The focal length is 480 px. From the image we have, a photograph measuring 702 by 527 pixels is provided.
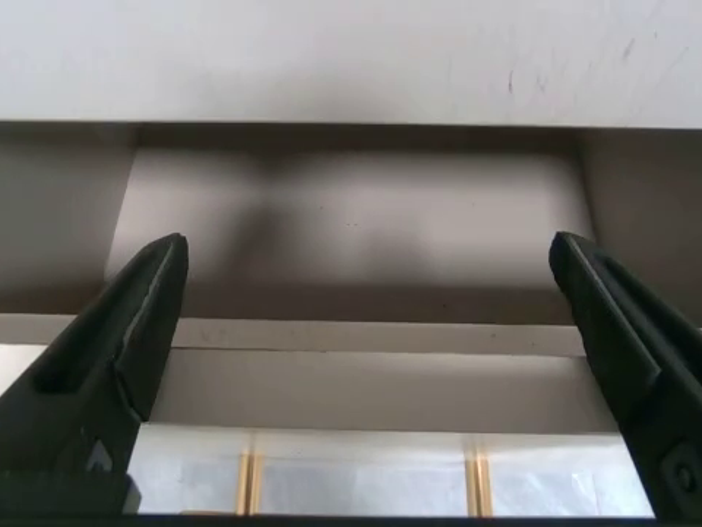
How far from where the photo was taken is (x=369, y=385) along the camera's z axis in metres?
0.132

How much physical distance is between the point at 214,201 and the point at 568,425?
11.38 inches

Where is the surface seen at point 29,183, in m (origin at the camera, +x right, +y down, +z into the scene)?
(-0.164, -0.041, 0.237)

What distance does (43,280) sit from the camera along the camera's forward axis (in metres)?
0.253

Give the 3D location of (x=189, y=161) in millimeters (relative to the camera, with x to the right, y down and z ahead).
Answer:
(-125, -79, 365)

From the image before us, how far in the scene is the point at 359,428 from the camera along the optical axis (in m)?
0.124

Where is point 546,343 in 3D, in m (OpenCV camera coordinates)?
(0.055, 0.023, 0.137)

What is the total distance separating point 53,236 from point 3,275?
4.2 centimetres

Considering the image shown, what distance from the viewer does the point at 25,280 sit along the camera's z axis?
0.783ft

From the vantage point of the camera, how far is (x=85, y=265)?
0.965 feet

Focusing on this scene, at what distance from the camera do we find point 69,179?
10.70 inches

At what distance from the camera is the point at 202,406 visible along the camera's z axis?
12.5 cm

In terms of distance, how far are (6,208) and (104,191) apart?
0.096m

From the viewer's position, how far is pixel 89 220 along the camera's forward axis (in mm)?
296

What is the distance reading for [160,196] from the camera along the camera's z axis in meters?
0.348

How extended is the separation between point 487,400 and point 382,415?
0.094 feet
